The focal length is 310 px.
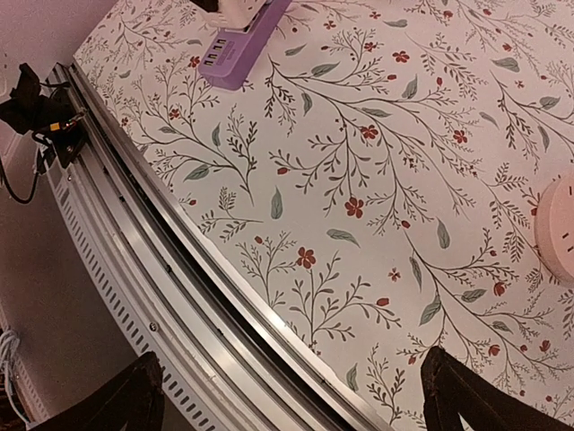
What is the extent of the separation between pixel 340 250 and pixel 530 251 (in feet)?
0.595

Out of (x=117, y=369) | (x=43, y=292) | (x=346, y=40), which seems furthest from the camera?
(x=43, y=292)

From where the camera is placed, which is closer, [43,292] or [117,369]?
[117,369]

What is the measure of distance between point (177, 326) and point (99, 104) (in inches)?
14.30

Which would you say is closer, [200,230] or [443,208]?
[443,208]

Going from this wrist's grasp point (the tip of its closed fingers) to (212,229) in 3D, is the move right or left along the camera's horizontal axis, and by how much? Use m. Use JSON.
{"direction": "left", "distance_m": 0.079}

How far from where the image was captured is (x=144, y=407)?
0.079 metres

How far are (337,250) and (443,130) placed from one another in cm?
15.1

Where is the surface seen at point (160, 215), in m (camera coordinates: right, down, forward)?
(-0.147, 0.001, 0.334)

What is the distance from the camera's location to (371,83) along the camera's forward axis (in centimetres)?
28.2

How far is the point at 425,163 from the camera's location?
257 mm

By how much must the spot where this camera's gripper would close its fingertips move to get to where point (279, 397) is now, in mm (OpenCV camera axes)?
(-10, 128, 172)

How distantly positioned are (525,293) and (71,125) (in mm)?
620

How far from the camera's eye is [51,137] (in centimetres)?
40.4

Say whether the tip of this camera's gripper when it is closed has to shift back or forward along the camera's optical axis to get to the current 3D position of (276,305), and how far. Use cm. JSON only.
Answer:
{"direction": "forward", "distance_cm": 18.5}

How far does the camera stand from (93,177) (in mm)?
380

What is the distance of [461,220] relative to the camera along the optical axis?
24.1cm

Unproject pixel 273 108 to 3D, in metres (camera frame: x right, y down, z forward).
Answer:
(-0.016, -0.111, 0.309)

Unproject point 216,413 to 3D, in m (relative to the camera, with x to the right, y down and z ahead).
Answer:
(-0.077, 0.214, 0.275)

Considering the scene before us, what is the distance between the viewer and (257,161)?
305 mm

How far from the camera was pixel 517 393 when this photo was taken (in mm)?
196

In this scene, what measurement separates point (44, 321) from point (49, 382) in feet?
0.372

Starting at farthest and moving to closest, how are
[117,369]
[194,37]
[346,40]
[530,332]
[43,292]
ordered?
[43,292] > [194,37] > [117,369] > [346,40] > [530,332]

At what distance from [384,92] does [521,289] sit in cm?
22.9

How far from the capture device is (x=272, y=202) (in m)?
0.294

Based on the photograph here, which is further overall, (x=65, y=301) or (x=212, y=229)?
(x=65, y=301)

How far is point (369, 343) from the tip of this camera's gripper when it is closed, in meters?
0.182
